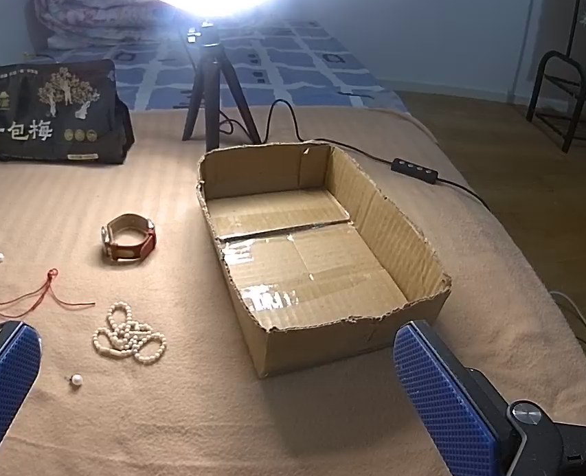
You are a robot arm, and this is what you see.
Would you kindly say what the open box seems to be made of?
Corrugated cardboard

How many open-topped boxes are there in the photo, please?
There is one open-topped box.

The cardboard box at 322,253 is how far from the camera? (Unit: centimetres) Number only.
43.8

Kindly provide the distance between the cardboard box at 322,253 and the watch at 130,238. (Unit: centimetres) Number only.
20.6

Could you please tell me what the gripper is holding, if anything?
Nothing

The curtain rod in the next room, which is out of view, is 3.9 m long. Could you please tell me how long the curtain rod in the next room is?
3.9 m

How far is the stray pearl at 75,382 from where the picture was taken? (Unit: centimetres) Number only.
28.5

